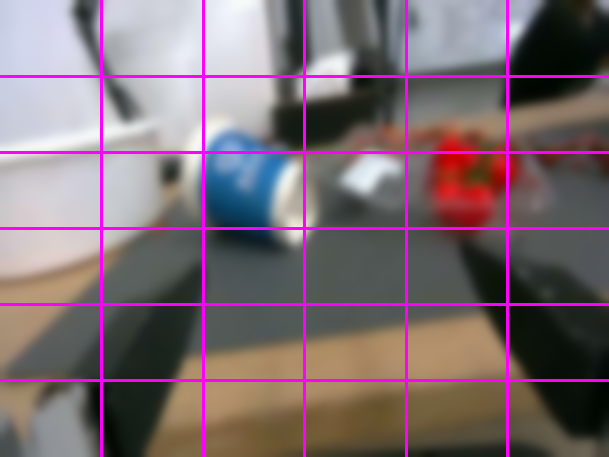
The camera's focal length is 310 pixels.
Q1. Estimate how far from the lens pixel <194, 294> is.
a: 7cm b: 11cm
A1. b: 11cm

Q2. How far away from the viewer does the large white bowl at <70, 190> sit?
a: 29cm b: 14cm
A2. a: 29cm

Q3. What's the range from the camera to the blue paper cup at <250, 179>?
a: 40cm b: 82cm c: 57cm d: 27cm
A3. d: 27cm

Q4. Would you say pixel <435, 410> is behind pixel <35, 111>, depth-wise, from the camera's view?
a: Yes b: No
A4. b: No

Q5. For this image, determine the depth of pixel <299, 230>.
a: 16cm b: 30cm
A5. b: 30cm

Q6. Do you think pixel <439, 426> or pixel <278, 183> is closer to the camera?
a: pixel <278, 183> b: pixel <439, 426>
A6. b: pixel <439, 426>

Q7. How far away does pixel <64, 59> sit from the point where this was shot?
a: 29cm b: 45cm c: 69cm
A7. c: 69cm

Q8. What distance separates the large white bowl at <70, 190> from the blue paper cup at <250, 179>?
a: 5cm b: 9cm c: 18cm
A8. c: 18cm

